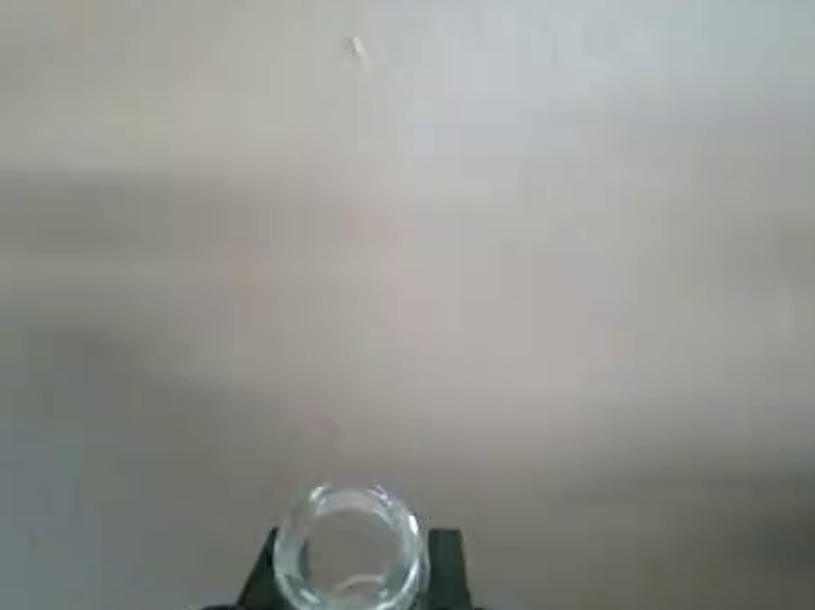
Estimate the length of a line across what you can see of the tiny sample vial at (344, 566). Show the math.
True size ≈ 2.8 cm
Edge pixels: (274, 566), (426, 566)
Apparent size = 426 - 274 = 152 px
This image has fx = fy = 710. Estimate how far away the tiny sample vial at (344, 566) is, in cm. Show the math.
Distance from the camera = focal length × true size / apparent size = 710 × 2.8 / 152 = 13.1 cm
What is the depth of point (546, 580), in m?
0.287
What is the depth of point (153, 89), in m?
0.344
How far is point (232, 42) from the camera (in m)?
0.356
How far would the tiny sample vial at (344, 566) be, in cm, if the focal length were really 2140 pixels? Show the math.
Distance from the camera = focal length × true size / apparent size = 2140 × 2.8 / 152 = 39.4 cm
